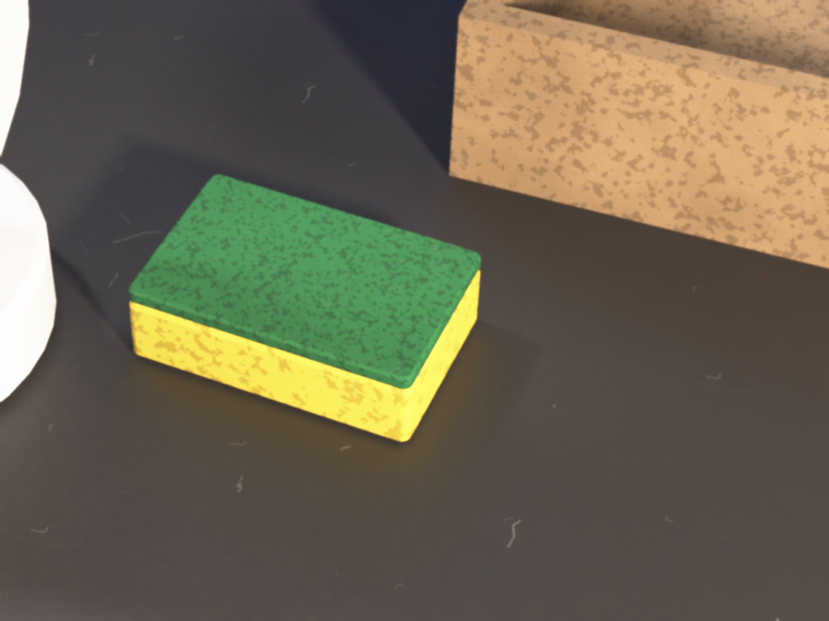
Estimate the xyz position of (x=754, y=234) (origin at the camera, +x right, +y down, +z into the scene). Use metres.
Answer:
(0.125, -0.028, 0.720)

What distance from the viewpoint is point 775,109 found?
680 mm

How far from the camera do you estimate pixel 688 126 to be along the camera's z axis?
0.70m

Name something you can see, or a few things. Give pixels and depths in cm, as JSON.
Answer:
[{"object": "sponge", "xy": [306, 306], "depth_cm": 65.1}]

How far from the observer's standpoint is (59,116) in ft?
2.52

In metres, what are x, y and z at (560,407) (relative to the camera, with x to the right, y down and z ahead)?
(0.050, 0.033, 0.666)

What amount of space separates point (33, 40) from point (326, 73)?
122 mm

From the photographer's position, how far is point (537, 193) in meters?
0.74

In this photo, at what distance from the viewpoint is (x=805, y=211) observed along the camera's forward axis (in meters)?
0.71

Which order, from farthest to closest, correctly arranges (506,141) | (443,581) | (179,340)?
(506,141)
(179,340)
(443,581)

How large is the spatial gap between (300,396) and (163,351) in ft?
0.17

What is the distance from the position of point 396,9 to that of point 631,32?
9.9 centimetres

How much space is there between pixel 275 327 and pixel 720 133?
17.7cm

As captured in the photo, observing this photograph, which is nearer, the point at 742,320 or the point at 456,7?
the point at 742,320

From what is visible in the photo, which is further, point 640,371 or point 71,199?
point 71,199

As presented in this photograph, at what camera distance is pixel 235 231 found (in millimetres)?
676

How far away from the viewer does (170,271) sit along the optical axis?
66.1 centimetres

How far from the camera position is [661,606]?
0.61 metres
